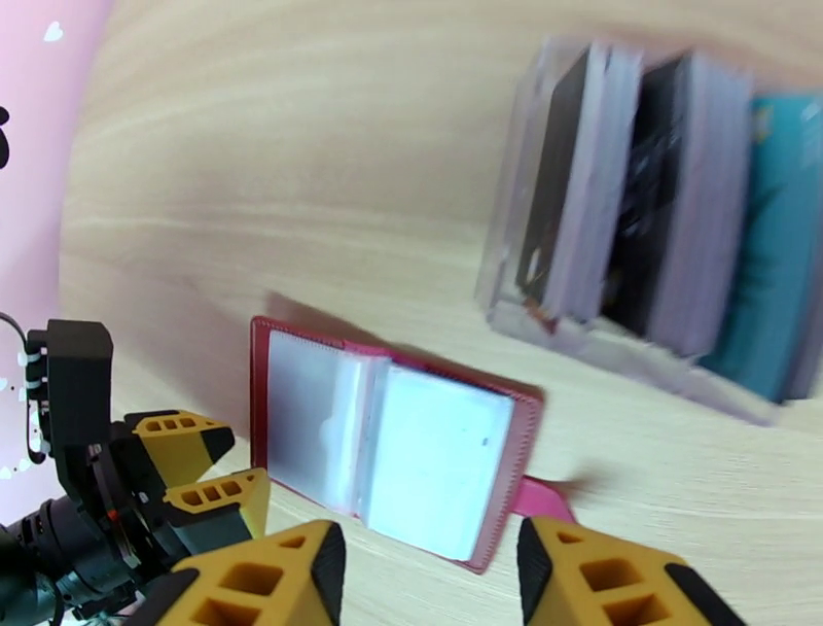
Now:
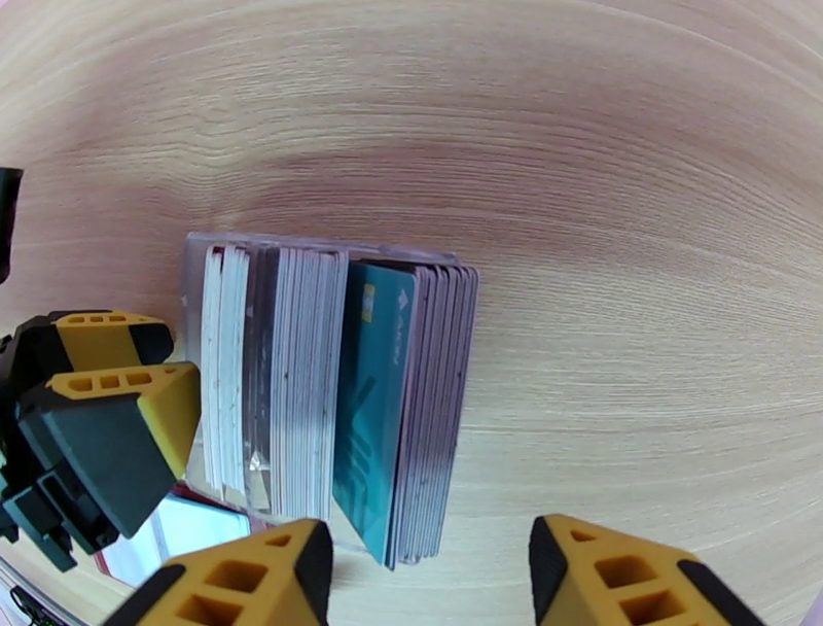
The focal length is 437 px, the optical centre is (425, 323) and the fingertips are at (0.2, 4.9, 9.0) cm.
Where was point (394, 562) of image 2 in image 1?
[782, 396]
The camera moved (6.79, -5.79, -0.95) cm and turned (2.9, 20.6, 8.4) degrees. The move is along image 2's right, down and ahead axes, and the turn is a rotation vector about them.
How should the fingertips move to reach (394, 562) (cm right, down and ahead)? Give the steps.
Same point in image 1: (782, 396)
Lens distortion: too large to triangulate
Estimated depth: about 11.3 cm
Right of the camera: about -0.9 cm
Down from the camera: about 7.0 cm
From the fingertips = (right, down, depth) - fingertips = (-0.9, 7.0, 11.3) - (0.2, 4.9, 9.0) = (-1.1, 2.1, 2.3) cm
Between the fingers? no
